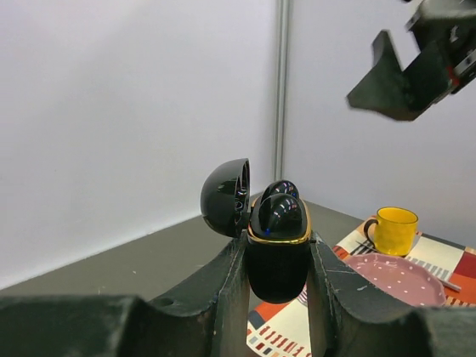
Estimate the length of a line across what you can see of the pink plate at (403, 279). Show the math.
Actual span ≈ 18.3 cm
Edge pixels: (355, 255), (445, 300)
Span in the image = √((445 - 355)² + (300 - 255)²) = 101 px
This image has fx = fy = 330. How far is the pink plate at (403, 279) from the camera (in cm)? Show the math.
Depth = focal length × actual span / span in the image = 330 × 18.3 / 101 = 59.8 cm
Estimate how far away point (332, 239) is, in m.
0.807
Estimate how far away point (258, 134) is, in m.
1.043
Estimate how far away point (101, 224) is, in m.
0.730
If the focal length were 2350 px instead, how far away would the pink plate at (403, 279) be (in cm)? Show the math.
Depth = focal length × actual span / span in the image = 2350 × 18.3 / 101 = 425.8 cm
